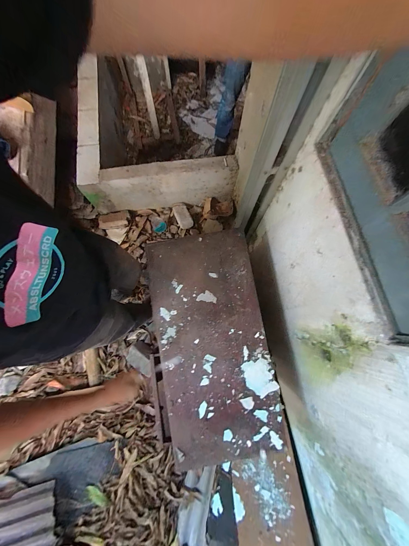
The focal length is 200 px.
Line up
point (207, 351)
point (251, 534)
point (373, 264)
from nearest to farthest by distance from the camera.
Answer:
point (373, 264) < point (207, 351) < point (251, 534)

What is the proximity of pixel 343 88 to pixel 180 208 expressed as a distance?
4.105ft

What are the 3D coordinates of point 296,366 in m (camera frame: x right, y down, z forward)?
(0.419, 0.426, 0.918)

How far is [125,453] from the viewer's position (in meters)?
1.185

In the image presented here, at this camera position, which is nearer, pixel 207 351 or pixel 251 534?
pixel 207 351

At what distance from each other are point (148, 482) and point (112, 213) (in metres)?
1.760

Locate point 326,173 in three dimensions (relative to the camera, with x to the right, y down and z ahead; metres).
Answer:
(0.334, -0.274, 0.554)

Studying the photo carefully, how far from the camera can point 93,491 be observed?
112.8 cm

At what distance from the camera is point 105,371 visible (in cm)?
126.8

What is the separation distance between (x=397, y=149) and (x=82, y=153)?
1.643 metres

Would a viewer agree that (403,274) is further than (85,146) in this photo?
No

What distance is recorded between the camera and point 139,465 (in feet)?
3.886

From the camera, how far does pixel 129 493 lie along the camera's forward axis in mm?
1147

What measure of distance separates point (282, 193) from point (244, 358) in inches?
26.45

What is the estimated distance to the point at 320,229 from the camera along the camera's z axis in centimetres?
60.0

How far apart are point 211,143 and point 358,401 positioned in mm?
2296

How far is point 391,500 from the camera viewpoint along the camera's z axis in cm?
51.6

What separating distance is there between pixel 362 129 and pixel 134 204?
1429 millimetres

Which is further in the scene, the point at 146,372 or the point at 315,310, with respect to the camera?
the point at 146,372

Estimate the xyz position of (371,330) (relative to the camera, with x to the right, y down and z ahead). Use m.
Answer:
(0.394, 0.136, 0.476)

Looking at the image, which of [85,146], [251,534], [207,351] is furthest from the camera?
[85,146]

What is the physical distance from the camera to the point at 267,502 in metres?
1.065

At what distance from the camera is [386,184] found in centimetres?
42.3
